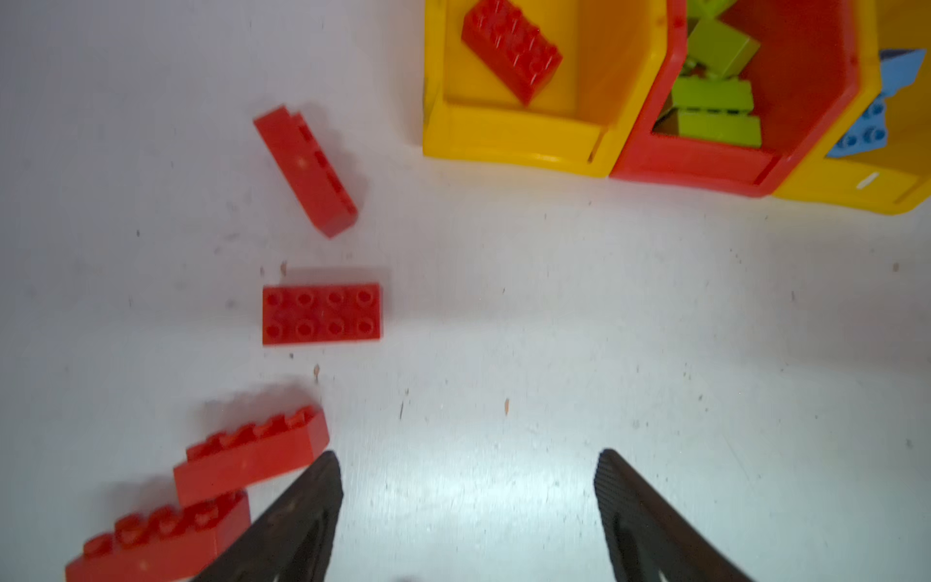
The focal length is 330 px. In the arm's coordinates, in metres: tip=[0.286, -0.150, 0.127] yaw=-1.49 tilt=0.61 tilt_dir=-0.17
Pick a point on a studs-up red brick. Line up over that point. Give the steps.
Studs-up red brick: at (257, 453)
Spot straight below the gripper: (433, 393)
Offset right in the picture ≈ -0.091 m
Offset up in the picture ≈ -0.019 m
Picture right, in the arm's axes = (cos(yaw), sin(yaw)) = (cos(-1.49), sin(-1.49)) = (0.081, -0.997)
Picture up, in the arm's axes = (-sin(yaw), cos(yaw)) = (0.997, 0.081)
Move = offset right · picture right + offset up · picture up = -0.091 · (0.081, -0.997) + (-0.019) · (0.997, 0.081) = (-0.026, 0.089) m
Target = tip + move = (0.286, -0.150) + (-0.026, 0.089) = (0.260, -0.061) m
Distance to move = √((-0.026)² + 0.089²) = 0.093 m
Lined up to begin with (within 0.02 m)? 0.093 ≥ 0.02, so no
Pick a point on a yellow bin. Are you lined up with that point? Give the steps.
Yellow bin: at (567, 134)
Spot straight below the gripper: (433, 393)
Offset right in the picture ≈ 0.075 m
Offset up in the picture ≈ 0.145 m
Picture right, in the arm's axes = (cos(yaw), sin(yaw)) = (cos(-1.49), sin(-1.49)) = (0.081, -0.997)
Picture up, in the arm's axes = (-sin(yaw), cos(yaw)) = (0.997, 0.081)
Move = offset right · picture right + offset up · picture up = 0.075 · (0.081, -0.997) + 0.145 · (0.997, 0.081) = (0.151, -0.063) m
Target = tip + move = (0.286, -0.150) + (0.151, -0.063) = (0.437, -0.213) m
Distance to move = √(0.151² + (-0.063)²) = 0.164 m
Lined up (within 0.02 m)? 0.164 ≥ 0.02, so no
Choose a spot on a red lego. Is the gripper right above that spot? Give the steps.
Red lego: at (509, 43)
Spot straight below the gripper: (433, 393)
Offset right in the picture ≈ 0.045 m
Offset up in the picture ≈ 0.211 m
Picture right, in the arm's axes = (cos(yaw), sin(yaw)) = (cos(-1.49), sin(-1.49)) = (0.081, -0.997)
Picture up, in the arm's axes = (-sin(yaw), cos(yaw)) = (0.997, 0.081)
Move = offset right · picture right + offset up · picture up = 0.045 · (0.081, -0.997) + 0.211 · (0.997, 0.081) = (0.214, -0.028) m
Target = tip + move = (0.286, -0.150) + (0.214, -0.028) = (0.500, -0.178) m
Distance to move = √(0.214² + (-0.028)²) = 0.216 m
Lined up (within 0.02 m)? 0.216 ≥ 0.02, so no
